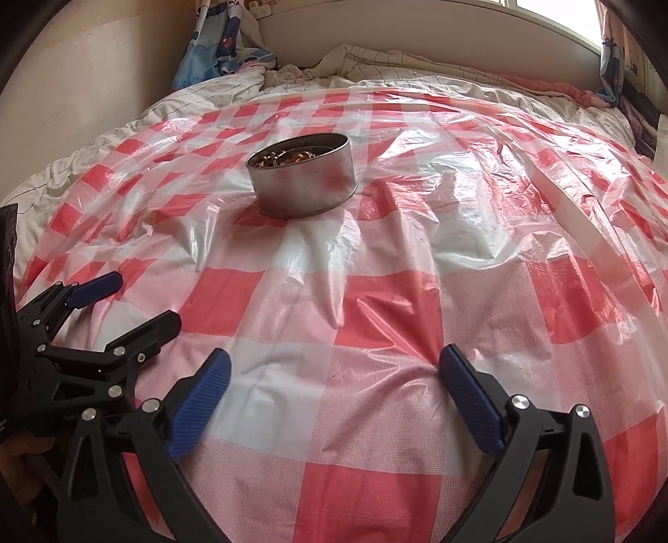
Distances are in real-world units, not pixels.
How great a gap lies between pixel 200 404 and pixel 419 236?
15.3cm

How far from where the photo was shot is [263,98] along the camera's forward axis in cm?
52.5

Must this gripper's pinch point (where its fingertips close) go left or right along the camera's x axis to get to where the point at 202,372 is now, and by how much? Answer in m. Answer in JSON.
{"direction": "left", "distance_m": 0.052}

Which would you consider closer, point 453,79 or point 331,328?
point 331,328

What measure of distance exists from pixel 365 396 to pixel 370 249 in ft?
0.316

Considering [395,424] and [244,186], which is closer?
[395,424]

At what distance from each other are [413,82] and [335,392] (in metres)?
0.681

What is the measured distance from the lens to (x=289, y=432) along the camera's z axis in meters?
0.085

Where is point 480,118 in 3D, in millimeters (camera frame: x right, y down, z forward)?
(228, -254, 298)

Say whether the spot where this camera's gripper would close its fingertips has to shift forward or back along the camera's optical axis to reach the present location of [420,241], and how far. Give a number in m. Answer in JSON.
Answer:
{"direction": "forward", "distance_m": 0.028}

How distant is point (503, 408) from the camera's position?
6.0 cm

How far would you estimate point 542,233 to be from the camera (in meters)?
0.134

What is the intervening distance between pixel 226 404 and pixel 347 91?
640 millimetres

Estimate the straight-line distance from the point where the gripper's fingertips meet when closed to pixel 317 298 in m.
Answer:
0.032

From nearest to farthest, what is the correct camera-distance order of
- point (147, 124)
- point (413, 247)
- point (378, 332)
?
point (378, 332) → point (413, 247) → point (147, 124)

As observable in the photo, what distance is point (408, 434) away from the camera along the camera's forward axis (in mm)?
81

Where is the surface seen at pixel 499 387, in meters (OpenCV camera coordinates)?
(0.057, 0.037, 0.070)

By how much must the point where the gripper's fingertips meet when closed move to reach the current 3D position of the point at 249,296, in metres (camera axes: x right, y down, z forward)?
(-0.054, -0.026, 0.022)

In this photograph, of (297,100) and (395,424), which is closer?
(395,424)

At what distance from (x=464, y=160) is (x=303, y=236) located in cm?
17.6

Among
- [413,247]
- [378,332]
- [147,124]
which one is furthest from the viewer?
[147,124]

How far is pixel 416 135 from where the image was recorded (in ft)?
0.941

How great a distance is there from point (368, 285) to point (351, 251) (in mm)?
31

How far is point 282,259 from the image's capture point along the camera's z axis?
172 mm

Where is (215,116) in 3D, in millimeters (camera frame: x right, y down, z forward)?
(-316, -430, 523)

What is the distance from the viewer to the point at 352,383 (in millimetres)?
99

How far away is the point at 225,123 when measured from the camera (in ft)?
1.642
